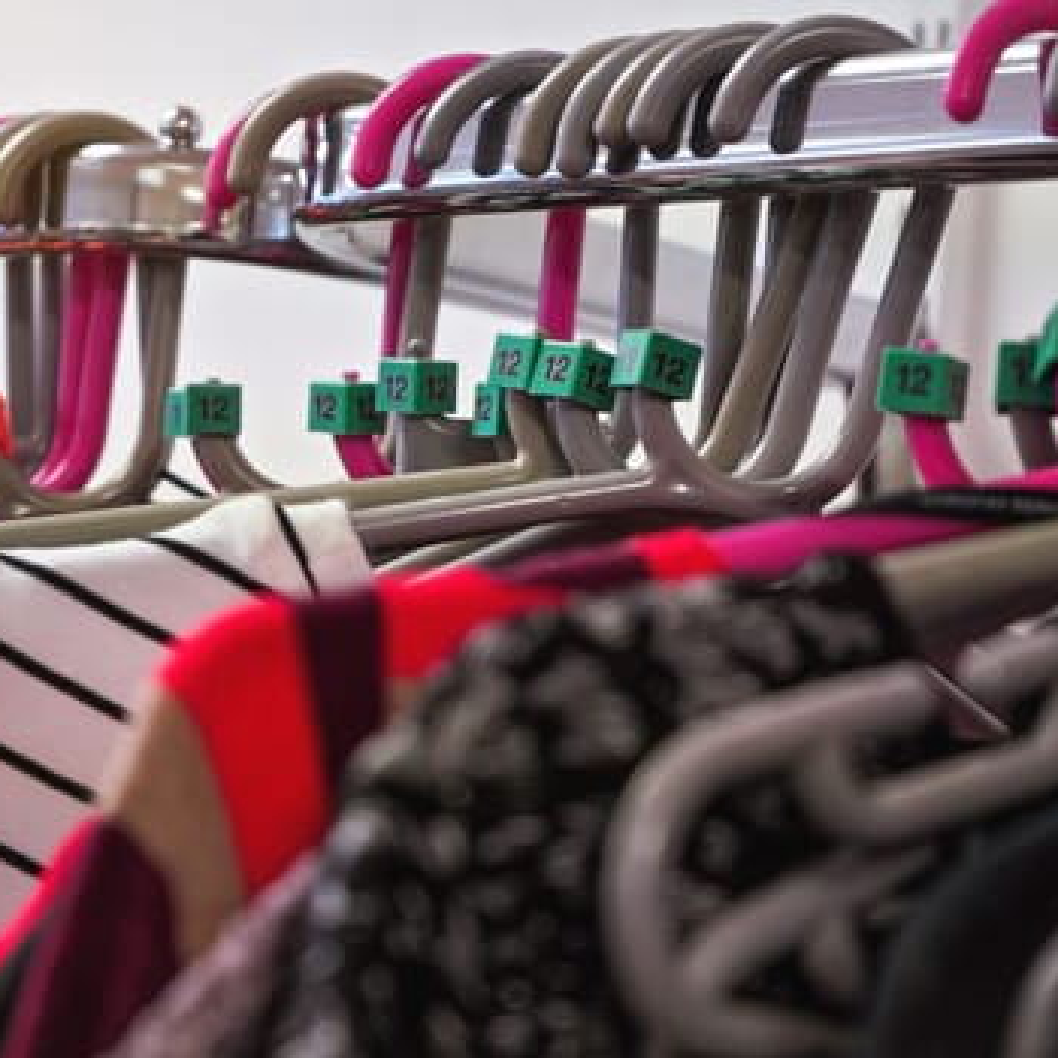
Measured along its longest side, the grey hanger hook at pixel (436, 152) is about 0.111 m.
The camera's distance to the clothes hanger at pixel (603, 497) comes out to 0.910 m.
